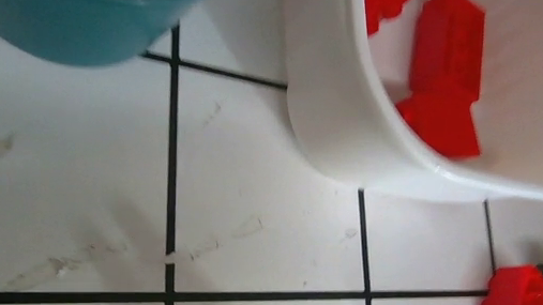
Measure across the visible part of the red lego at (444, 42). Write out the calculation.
Real size: about 3.8 cm
Endpoints: (414, 38), (482, 47)
Size in the image = sqrt((482 - 414)^2 + (47 - 38)^2) = 69 px
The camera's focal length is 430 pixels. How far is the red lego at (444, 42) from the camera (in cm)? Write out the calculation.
Distance from the camera = focal length * real size / size in the image = 430 * 3.8 / 69 = 23.7 cm
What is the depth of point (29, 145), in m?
0.151
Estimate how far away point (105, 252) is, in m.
0.156
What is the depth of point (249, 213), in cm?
18.5
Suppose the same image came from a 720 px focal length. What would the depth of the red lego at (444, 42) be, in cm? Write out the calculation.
Distance from the camera = focal length * real size / size in the image = 720 * 3.8 / 69 = 39.7 cm
